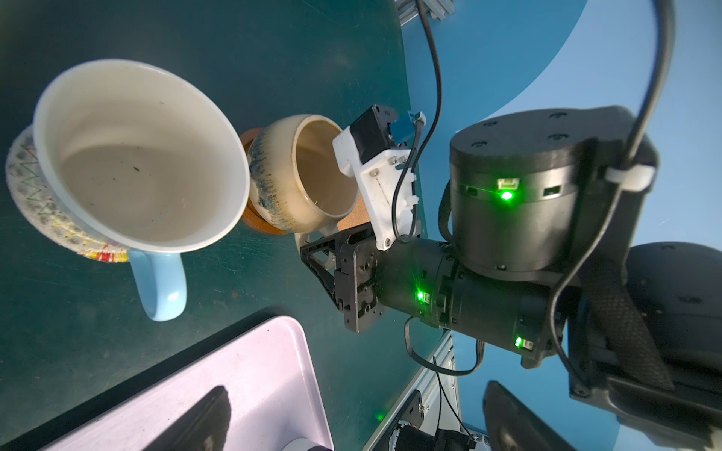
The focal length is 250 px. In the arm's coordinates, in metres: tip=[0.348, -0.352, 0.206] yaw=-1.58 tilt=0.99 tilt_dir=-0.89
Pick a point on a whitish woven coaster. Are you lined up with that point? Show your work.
Whitish woven coaster: pixel (79, 241)
Spot straight below the gripper: (183, 328)
Error right in the picture ~ -0.066 m
Error up in the picture ~ 0.063 m
Picture right, in the arm's axes = (cos(yaw), sin(yaw)) = (cos(-1.58), sin(-1.58)) = (-0.009, -1.000)
Picture up, in the arm's axes = (-sin(yaw), cos(yaw)) = (1.000, -0.009)
Move = error right * picture right + error up * picture up = -0.066 * (-0.009, -1.000) + 0.063 * (1.000, -0.009) = (0.064, 0.065) m
Target = tip + move = (0.348, -0.352) + (0.064, 0.065) = (0.412, -0.287) m
Length of the move = sqrt(0.064**2 + 0.065**2) = 0.091 m
Lined up (within 0.02 m)? 0.091 >= 0.02, so no
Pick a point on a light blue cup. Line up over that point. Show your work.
Light blue cup: pixel (141, 155)
Spot straight below the gripper: (183, 328)
Error right in the picture ~ -0.038 m
Error up in the picture ~ 0.125 m
Picture right, in the arm's axes = (cos(yaw), sin(yaw)) = (cos(-1.58), sin(-1.58)) = (-0.009, -1.000)
Picture up, in the arm's axes = (-sin(yaw), cos(yaw)) = (1.000, -0.009)
Move = error right * picture right + error up * picture up = -0.038 * (-0.009, -1.000) + 0.125 * (1.000, -0.009) = (0.125, 0.037) m
Target = tip + move = (0.348, -0.352) + (0.125, 0.037) = (0.473, -0.315) m
Length of the move = sqrt(0.125**2 + 0.037**2) = 0.130 m
Lined up already (within 0.02 m)? 0.130 >= 0.02, so no
